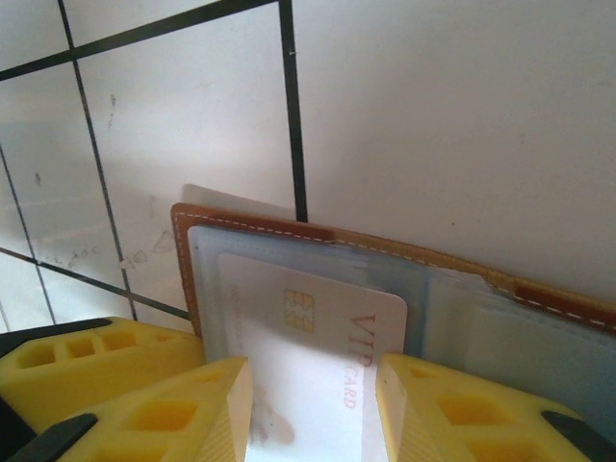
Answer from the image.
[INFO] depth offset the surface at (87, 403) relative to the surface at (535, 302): 46 millimetres
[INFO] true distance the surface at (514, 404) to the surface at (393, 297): 32 millimetres
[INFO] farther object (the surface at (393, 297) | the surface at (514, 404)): The surface at (393, 297)
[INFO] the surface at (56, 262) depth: 209 millimetres
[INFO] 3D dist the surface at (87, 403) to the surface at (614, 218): 148 millimetres
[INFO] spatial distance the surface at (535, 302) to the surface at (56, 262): 228 millimetres
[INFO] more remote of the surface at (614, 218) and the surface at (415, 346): The surface at (415, 346)
